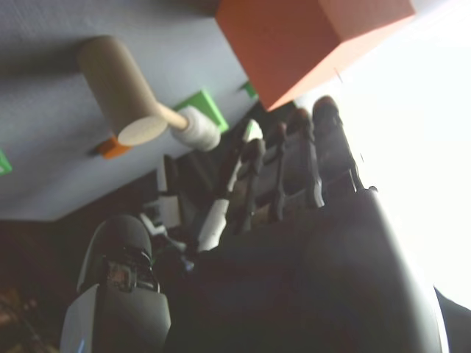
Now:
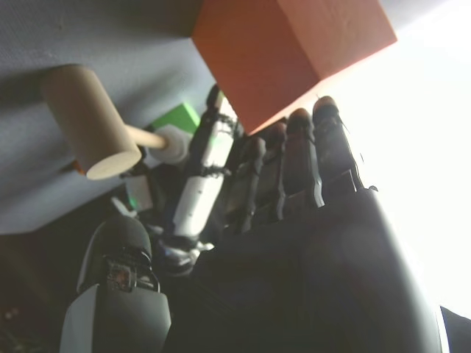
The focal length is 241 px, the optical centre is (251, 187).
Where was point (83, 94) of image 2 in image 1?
[117, 63]
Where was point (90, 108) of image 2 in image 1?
[123, 75]
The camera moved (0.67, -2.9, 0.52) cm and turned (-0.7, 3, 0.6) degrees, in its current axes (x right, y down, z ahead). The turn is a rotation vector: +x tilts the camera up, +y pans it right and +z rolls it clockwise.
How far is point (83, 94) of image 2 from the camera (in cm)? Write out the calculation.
Same point in image 1: (117, 63)
Lens distortion: small
With the camera's turn undone = (117, 63) rotated by (0.7, -3, -0.6) degrees = (98, 57)
Parallax in y = 57 − 94 = -37 px
Pixels from centre = 57 − 187 = -130 px
Depth = (focal length × move down − pixels from centre × move ahead) ÷ parallax = (241 × (-2.9) − (-130) × 0.52) ÷ (-37) = (-698.9 − (-67.6)) ÷ (-37) = -631.3 ÷ (-37) = 17.1 cm
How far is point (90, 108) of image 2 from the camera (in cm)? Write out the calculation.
Same point in image 1: (123, 75)
Lens distortion: small
With the camera's turn undone = (123, 75) rotated by (0.7, -3, -0.6) degrees = (104, 69)
Parallax in y = 69 − 108 = -39 px
Pixels from centre = 69 − 187 = -118 px
Depth = (focal length × move down − pixels from centre × move ahead) ÷ parallax = (241 × (-2.9) − (-118) × 0.52) ÷ (-39) = (-698.9 − (-61.36)) ÷ (-39) = -637.54 ÷ (-39) = 16.3 cm
